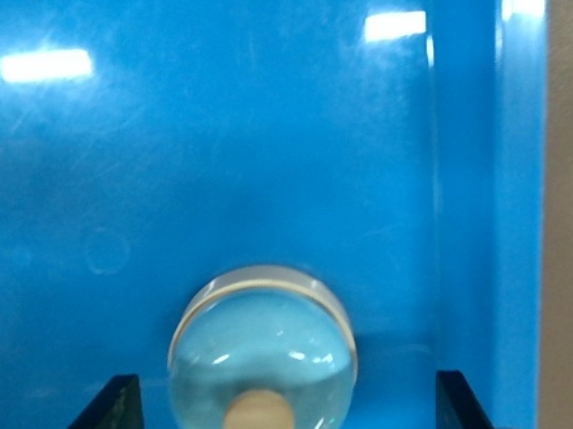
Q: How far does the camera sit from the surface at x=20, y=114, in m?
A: It's roughly 0.167 m from the lens.
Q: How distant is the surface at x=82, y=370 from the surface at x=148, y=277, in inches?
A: Close to 1.8 in.
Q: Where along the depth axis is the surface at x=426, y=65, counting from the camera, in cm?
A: 15.7 cm from the camera.
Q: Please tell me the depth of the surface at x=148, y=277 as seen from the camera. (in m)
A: 0.178 m from the camera.
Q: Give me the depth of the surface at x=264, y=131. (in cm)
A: Around 16.3 cm.
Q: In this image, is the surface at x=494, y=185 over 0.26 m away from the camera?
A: no
